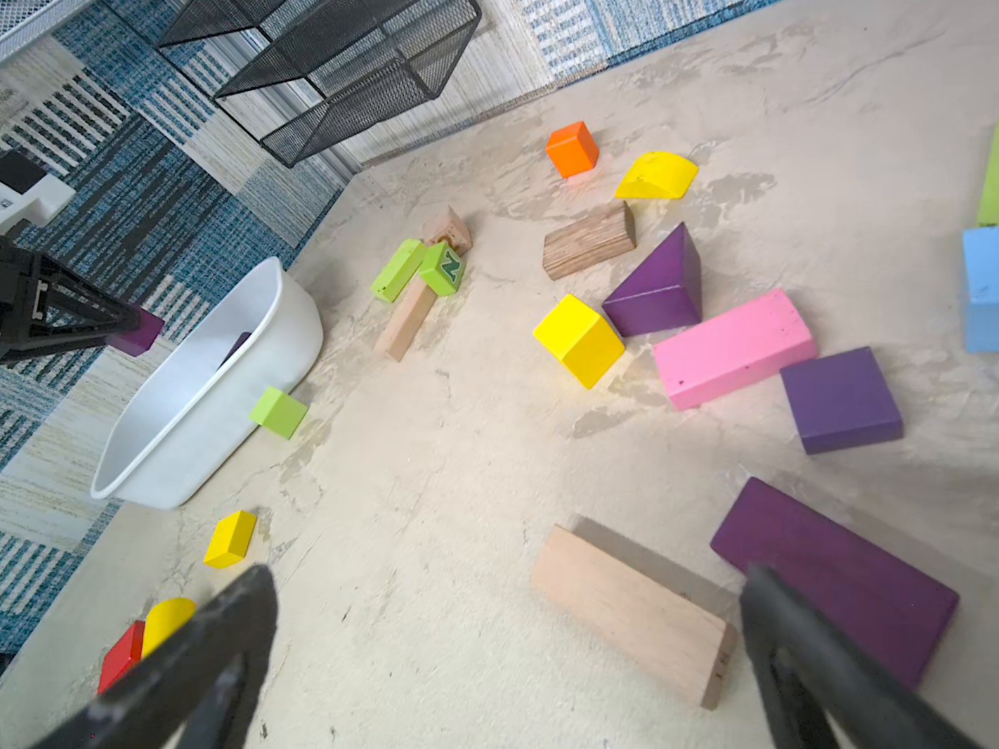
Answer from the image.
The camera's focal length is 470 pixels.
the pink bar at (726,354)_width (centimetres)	3.1
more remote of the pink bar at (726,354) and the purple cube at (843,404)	pink bar
